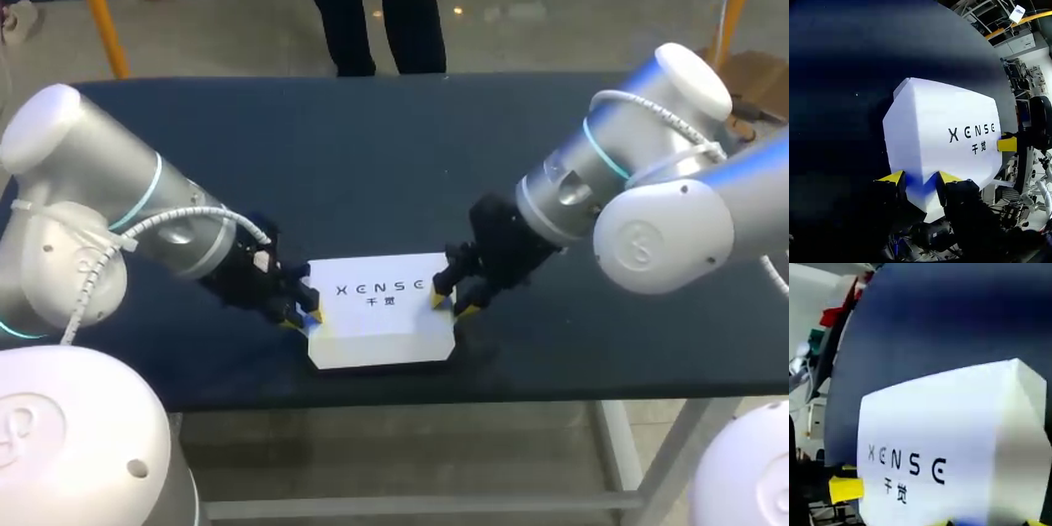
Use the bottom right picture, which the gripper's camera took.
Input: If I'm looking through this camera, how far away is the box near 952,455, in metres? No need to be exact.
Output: Approximately 0.11 m.
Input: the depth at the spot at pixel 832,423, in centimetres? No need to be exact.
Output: I'd say 57 cm.
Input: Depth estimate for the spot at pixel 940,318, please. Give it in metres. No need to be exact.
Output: Close to 0.23 m.
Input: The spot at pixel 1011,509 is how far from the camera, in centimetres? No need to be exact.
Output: Approximately 8 cm.
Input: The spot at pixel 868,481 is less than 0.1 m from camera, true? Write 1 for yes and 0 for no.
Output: 0
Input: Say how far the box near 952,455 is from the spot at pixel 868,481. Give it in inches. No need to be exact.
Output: Estimated: 5 in.
